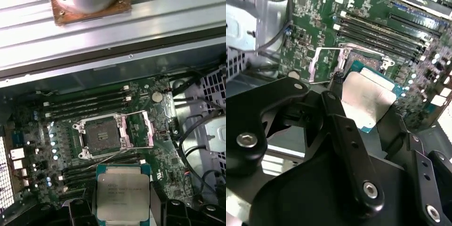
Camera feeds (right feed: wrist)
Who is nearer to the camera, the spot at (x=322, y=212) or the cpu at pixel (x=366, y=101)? spot at (x=322, y=212)
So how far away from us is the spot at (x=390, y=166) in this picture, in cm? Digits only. 9
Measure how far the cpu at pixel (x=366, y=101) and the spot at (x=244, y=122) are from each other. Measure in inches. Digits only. 4
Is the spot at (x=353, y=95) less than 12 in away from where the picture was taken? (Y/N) Y
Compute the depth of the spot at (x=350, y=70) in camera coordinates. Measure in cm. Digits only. 14
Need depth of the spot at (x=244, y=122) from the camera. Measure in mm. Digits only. 70
